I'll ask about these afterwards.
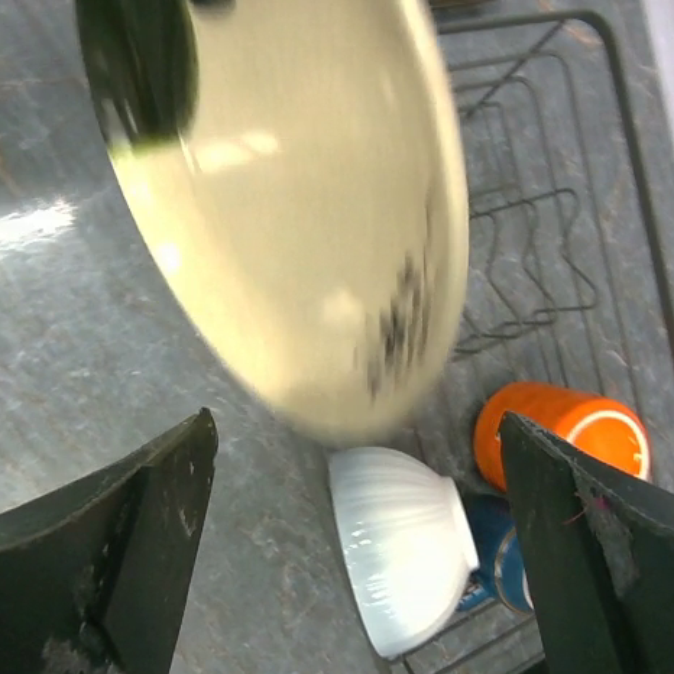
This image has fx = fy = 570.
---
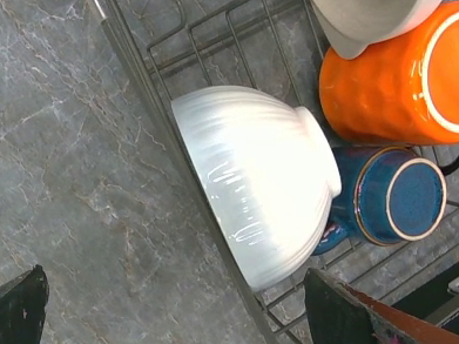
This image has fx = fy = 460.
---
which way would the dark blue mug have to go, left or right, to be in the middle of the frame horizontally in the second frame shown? left
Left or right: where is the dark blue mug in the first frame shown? right
